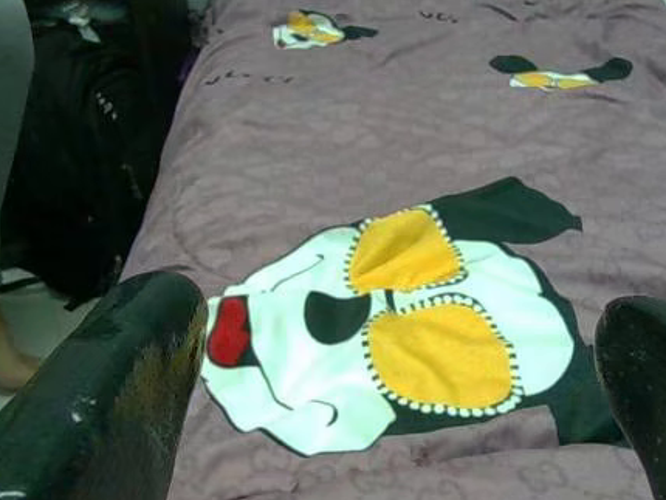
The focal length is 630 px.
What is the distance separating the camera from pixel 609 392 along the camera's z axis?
0.320 feet

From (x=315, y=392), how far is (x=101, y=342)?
208mm

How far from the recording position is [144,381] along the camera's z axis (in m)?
0.075

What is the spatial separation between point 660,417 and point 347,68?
64.5cm

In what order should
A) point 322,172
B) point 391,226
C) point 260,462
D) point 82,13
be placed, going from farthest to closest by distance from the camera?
point 82,13
point 322,172
point 391,226
point 260,462

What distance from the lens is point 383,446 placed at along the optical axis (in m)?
0.240

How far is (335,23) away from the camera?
2.729 ft

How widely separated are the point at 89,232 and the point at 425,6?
1.958ft

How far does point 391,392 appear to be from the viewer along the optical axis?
269 millimetres

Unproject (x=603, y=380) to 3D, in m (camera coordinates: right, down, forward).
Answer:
(0.044, 0.021, 0.101)

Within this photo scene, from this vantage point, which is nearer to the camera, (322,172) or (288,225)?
(288,225)

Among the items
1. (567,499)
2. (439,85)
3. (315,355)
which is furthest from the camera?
(439,85)

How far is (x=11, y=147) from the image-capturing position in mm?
735

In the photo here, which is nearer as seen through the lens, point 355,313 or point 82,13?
point 355,313

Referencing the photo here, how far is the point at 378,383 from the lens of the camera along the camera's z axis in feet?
0.901

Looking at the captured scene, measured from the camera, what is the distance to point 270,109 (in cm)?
60.0

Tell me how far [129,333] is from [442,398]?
0.677 ft

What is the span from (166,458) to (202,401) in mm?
204

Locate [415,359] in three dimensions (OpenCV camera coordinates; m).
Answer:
(0.038, 0.050, 0.286)

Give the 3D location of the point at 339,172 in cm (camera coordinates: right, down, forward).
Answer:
(0.6, -5.8, 47.8)

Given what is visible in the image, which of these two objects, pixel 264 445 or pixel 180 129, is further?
pixel 180 129

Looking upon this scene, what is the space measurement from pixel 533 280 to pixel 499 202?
0.091m

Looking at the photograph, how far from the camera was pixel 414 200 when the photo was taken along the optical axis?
43.1 centimetres
